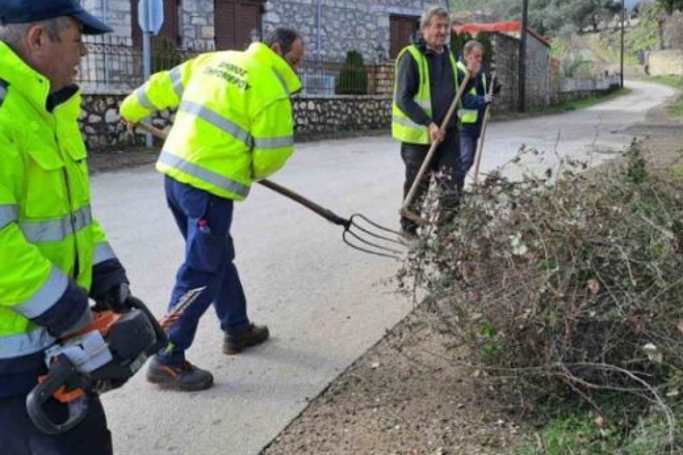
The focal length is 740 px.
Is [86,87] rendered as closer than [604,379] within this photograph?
No

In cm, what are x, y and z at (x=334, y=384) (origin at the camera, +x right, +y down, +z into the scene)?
(-4, 82, 391)

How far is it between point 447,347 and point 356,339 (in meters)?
0.82

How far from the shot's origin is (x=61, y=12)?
6.92ft

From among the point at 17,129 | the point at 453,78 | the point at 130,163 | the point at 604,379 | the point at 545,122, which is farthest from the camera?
the point at 545,122

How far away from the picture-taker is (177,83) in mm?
4131

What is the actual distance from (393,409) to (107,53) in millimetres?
12598

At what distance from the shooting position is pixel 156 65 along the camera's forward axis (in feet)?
49.4

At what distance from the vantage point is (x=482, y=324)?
343 cm

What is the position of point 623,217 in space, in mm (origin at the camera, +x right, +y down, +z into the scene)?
(1361, -47, 3523)

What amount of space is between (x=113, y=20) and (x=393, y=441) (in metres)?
15.5

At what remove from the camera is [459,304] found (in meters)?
3.57

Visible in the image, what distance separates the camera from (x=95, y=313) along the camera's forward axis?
2.29 meters

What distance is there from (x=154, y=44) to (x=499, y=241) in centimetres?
1346

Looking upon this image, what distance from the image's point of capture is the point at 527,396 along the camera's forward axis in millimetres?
3376

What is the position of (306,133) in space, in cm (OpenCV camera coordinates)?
(-80, -218, 1718)

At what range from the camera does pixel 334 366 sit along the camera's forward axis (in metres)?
4.16

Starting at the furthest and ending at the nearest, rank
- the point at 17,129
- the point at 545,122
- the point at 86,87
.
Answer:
1. the point at 545,122
2. the point at 86,87
3. the point at 17,129

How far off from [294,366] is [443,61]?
10.3ft

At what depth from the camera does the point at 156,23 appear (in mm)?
12876

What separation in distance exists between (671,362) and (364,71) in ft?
53.8

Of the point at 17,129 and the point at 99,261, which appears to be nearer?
the point at 17,129

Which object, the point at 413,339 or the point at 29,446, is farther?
the point at 413,339
